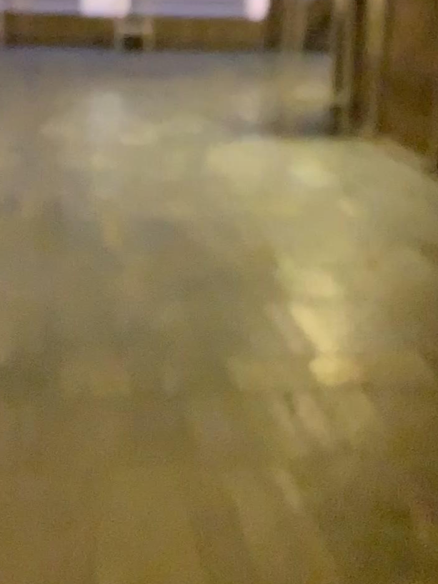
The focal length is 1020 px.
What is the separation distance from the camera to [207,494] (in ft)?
8.81

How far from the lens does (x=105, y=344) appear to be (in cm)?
368

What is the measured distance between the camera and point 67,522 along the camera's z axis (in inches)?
99.3

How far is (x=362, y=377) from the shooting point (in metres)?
3.48

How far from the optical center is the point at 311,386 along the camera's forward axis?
11.1ft

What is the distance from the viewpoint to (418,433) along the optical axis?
10.1 feet

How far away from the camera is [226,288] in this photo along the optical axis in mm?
4354

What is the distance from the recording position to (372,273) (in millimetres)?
4629
